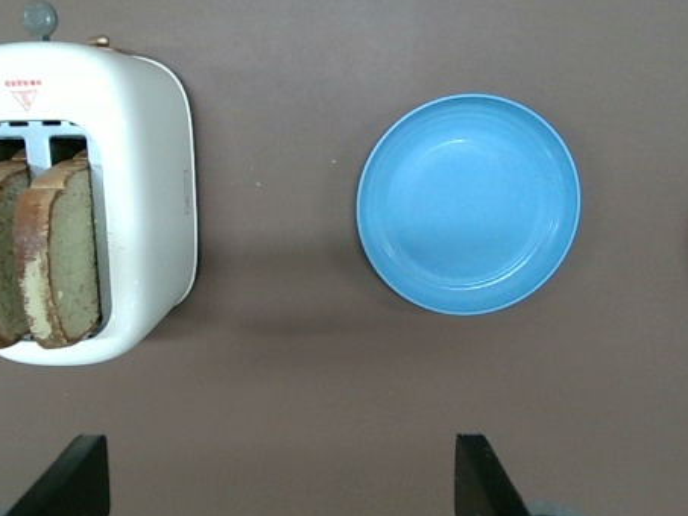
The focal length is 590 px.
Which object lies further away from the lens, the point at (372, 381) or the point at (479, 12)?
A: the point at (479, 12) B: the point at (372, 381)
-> B
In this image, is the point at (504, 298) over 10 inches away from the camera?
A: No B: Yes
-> B
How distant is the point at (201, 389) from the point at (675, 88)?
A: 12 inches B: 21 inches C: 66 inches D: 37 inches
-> B
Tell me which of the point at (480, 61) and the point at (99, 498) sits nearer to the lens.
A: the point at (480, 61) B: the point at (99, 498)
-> B
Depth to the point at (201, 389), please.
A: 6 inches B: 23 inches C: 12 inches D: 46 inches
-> B
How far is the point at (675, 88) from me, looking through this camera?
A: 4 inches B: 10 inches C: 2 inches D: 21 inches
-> D
